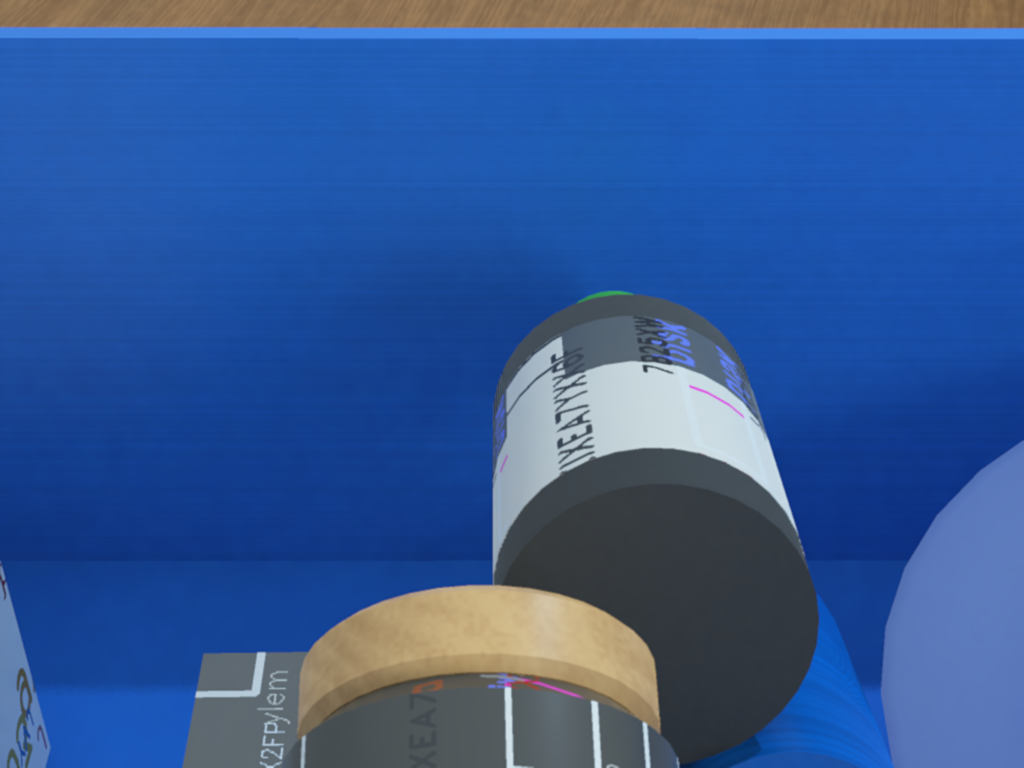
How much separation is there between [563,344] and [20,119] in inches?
6.47

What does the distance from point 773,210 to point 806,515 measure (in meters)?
0.103

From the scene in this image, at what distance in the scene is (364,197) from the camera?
0.497m

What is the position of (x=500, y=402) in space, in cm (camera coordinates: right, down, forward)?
(-0.3, 0.4, 42.1)

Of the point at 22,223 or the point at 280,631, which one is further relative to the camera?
the point at 280,631

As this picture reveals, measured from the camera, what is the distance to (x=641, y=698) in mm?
299

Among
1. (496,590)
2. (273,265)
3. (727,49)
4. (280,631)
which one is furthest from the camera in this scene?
(280,631)

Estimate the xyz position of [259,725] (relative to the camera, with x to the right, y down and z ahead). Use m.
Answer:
(-0.054, 0.073, 0.406)

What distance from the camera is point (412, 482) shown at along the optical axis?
0.550 metres

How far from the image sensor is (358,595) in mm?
553

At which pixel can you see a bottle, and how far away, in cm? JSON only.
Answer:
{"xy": [656, 508], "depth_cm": 34.1}

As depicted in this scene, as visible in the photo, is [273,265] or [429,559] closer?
[273,265]

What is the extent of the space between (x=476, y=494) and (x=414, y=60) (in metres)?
0.137

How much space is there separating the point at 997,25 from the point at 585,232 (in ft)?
6.825

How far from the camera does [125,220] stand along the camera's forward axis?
50.0 cm

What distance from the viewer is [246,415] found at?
536 millimetres

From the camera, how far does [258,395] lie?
532 mm

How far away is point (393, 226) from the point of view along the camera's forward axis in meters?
0.502
